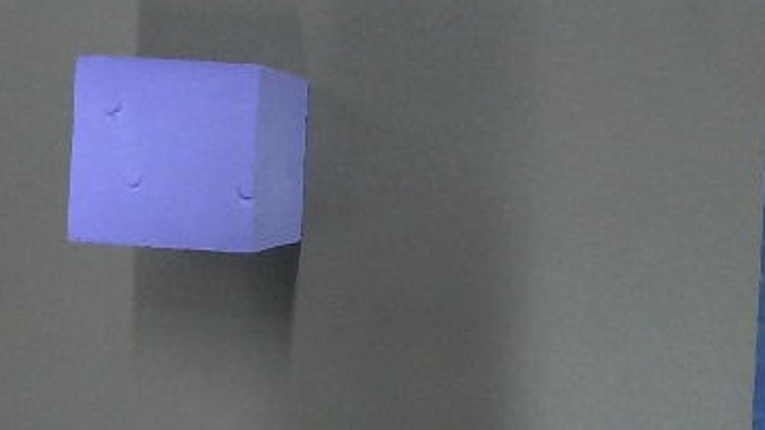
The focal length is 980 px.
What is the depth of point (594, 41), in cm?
35.7
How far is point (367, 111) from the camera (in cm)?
36.6
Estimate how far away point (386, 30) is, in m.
0.36
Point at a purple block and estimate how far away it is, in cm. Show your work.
Pixel: (189, 149)
Endpoints: (73, 148), (302, 161)
Size in the image = √((302 − 73)² + (161 − 148)²) = 229 px
Physical size ≈ 7.7 cm
Distance = focal length × physical size / size in the image = 980 × 7.7 / 229 = 33.0 cm
